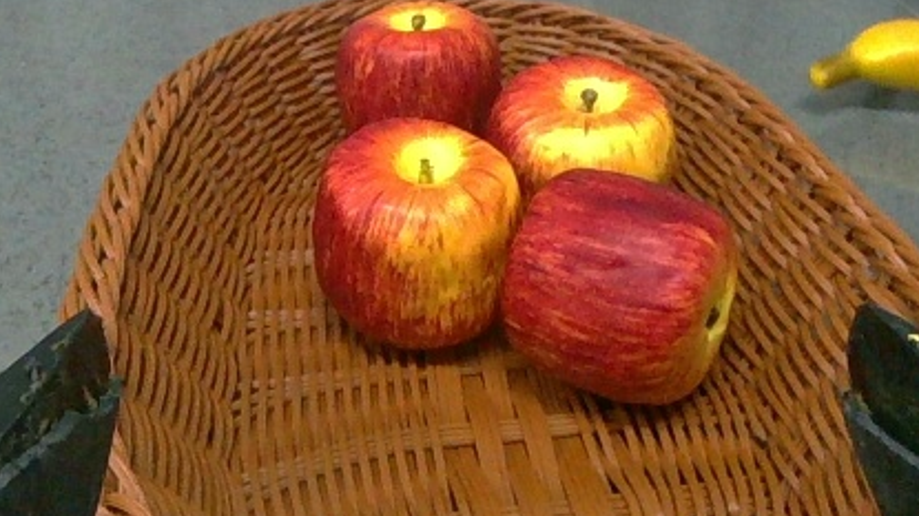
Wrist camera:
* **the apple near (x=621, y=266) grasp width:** 7 cm
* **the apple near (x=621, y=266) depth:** 24 cm
